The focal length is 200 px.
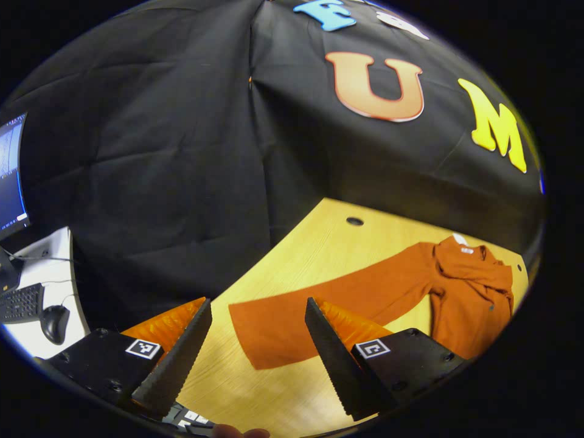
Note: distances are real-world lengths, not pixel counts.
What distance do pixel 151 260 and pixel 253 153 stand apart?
49.5 cm

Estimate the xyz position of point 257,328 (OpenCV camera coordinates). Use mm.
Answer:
(-38, 156, 205)

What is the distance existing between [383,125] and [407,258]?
39.2 centimetres

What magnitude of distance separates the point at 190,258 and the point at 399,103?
2.702 feet

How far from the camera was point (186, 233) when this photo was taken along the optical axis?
0.508 meters

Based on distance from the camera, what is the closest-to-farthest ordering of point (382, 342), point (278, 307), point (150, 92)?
point (382, 342) < point (278, 307) < point (150, 92)

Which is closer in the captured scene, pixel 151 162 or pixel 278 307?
pixel 278 307

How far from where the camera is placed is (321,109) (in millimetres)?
486

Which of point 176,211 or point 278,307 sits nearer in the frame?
point 278,307

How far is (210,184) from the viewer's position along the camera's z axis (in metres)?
0.516

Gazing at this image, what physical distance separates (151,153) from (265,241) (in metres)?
0.509

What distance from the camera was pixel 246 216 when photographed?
0.622m

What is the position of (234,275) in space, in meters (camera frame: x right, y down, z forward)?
(-0.205, 0.237, 0.658)

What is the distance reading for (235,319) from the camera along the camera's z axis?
215 mm

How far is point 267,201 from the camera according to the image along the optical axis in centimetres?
66.3

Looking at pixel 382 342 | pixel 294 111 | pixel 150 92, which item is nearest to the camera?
pixel 382 342

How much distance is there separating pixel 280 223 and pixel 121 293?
25.26 inches

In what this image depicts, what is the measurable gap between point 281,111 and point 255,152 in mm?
178

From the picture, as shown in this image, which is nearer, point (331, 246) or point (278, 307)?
point (278, 307)

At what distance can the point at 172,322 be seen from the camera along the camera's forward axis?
0.087m

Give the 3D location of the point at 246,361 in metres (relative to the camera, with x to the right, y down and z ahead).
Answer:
(-0.042, 0.180, 0.158)

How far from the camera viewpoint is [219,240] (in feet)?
1.921

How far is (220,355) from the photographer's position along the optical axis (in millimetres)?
159
